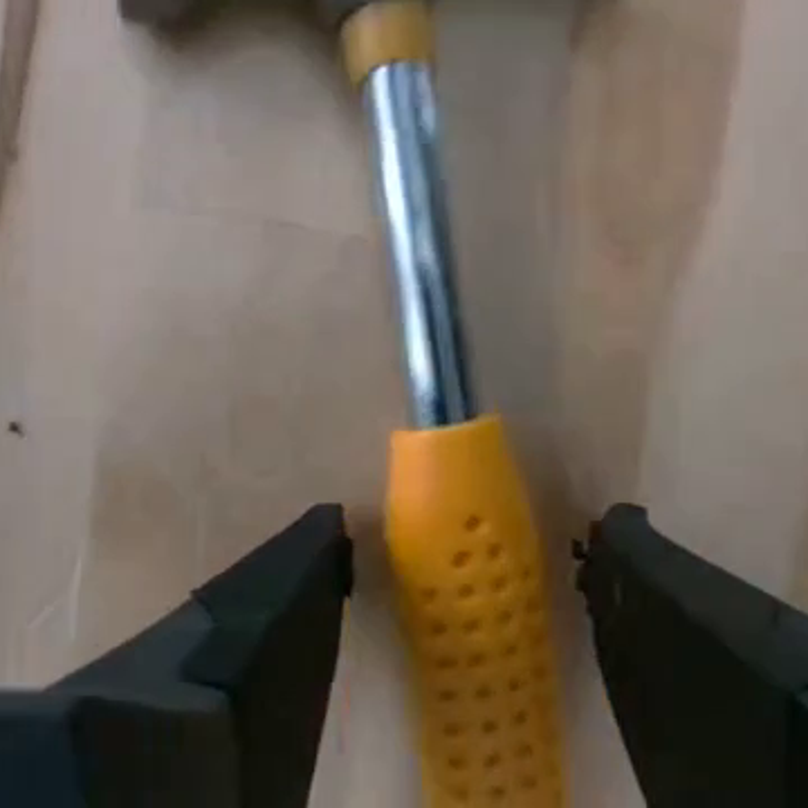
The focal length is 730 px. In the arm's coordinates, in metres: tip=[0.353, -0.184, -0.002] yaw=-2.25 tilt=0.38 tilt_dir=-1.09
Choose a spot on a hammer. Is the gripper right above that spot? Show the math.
Hammer: pixel (452, 571)
Where the gripper would land: (458, 538)
Error right in the image ≈ -0.004 m
Error up in the image ≈ -0.002 m
Image right, in the arm's axes = (cos(yaw), sin(yaw)) = (cos(-2.25), sin(-2.25)) = (-0.628, -0.778)
Image up, in the arm's axes = (-sin(yaw), cos(yaw)) = (0.778, -0.628)
Move = error right · image right + error up · image up = -0.004 · (-0.628, -0.778) + (-0.002) · (0.778, -0.628) = (0.001, 0.004) m
New position = tip + move = (0.353, -0.184) + (0.001, 0.004) = (0.354, -0.180) m
Distance to move = √(0.001² + 0.004²) = 0.004 m
Lined up (within 0.02 m)? 0.004 < 0.02, so yes
